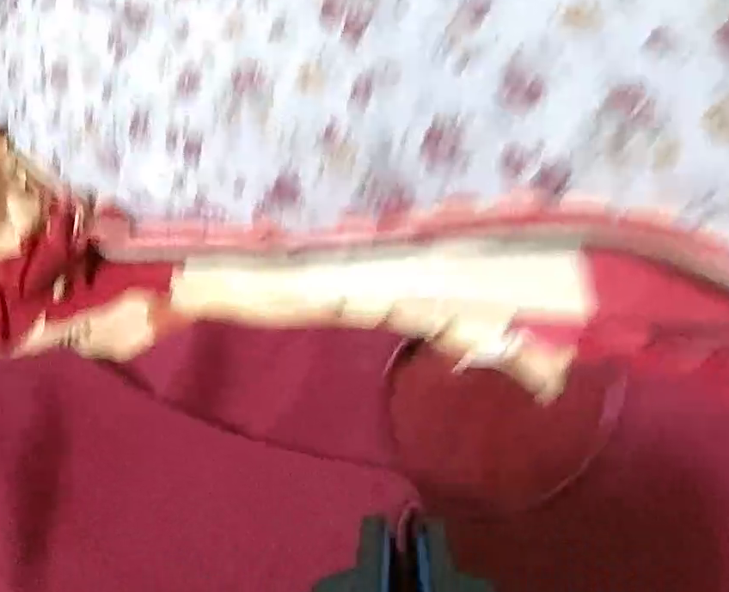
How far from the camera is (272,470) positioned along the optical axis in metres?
0.191

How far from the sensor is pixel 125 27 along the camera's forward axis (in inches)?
16.68

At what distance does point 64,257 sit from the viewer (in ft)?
1.282

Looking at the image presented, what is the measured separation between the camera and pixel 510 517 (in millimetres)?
166

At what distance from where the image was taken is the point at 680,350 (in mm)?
236

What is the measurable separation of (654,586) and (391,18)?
332 mm

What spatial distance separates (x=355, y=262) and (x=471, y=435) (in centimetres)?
15.0

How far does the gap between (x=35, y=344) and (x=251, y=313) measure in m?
0.184

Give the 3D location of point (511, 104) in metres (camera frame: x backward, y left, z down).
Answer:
(-0.285, -0.082, -0.114)

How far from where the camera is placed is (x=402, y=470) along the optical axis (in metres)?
0.190

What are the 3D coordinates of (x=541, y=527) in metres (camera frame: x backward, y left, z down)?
(-0.160, -0.060, 0.078)

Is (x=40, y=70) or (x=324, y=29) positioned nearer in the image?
(x=324, y=29)

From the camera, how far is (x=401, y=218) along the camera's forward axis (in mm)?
322

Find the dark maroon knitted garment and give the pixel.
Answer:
[142,463]

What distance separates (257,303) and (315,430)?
5.30 inches

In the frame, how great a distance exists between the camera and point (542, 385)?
22.0cm

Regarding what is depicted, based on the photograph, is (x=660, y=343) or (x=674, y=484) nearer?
(x=674, y=484)
